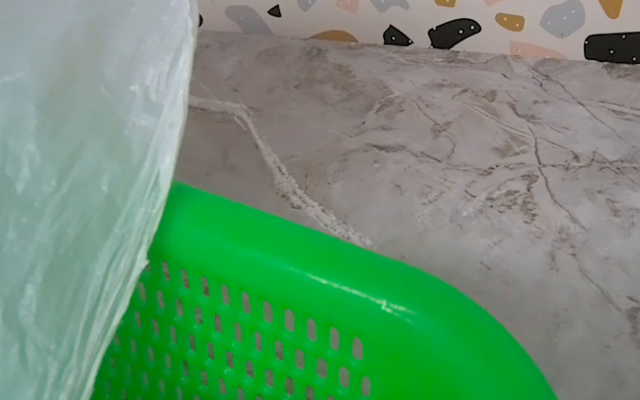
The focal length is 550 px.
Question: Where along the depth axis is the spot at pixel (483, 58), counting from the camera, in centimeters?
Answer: About 43.7 cm.

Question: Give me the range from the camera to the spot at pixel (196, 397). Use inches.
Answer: About 8.2 in.

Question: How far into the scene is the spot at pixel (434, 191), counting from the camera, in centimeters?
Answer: About 32.4 cm.

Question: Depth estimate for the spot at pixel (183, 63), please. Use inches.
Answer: About 7.3 in.

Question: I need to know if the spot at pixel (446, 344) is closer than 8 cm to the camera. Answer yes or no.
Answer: No.

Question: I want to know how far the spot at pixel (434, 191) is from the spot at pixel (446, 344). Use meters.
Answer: About 0.187 m.

